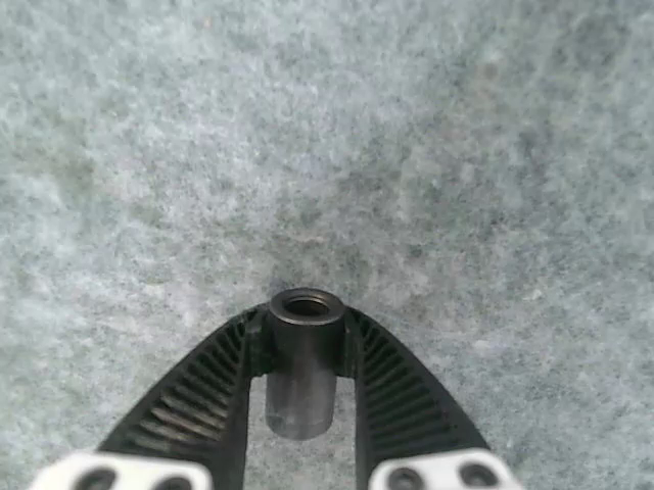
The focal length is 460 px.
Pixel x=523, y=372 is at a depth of 13.6 cm.
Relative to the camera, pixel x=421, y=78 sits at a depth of 11.2 cm.
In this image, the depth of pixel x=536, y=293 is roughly 12.9 cm.
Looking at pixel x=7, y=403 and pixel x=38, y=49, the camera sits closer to pixel x=38, y=49.
